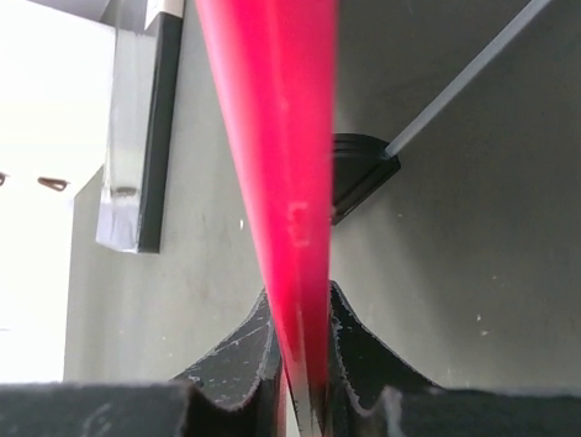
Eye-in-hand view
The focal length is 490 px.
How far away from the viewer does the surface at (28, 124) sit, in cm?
Roughly 59.9 cm from the viewpoint.
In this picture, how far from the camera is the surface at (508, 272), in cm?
Maybe 15.1 cm.
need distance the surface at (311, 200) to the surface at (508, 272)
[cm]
Roughly 11.4 cm in a straight line.
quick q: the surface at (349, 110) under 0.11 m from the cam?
No
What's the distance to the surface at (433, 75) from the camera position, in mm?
185 mm from the camera.
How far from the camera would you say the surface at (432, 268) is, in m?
That's 0.178 m.
